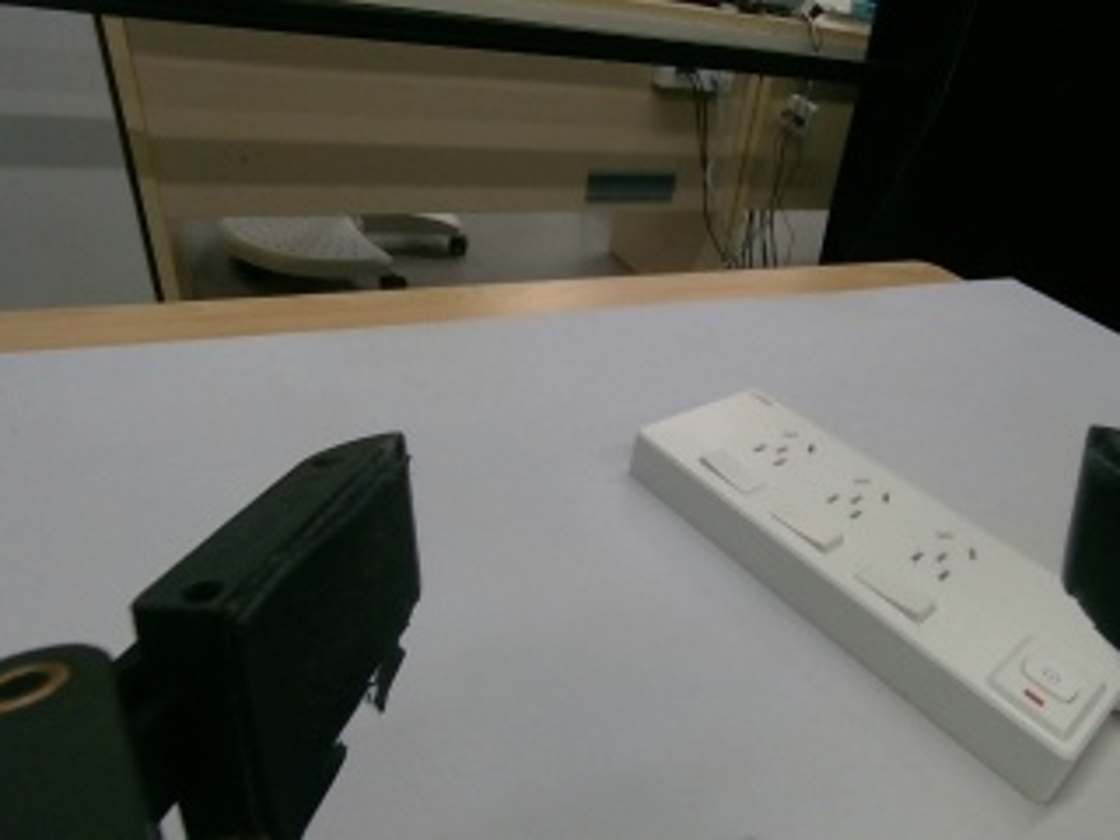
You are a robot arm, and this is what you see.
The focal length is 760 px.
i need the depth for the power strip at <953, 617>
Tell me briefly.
Its depth is about 28.3 cm.

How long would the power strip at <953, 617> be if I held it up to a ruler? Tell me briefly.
20.8 cm, roughly.

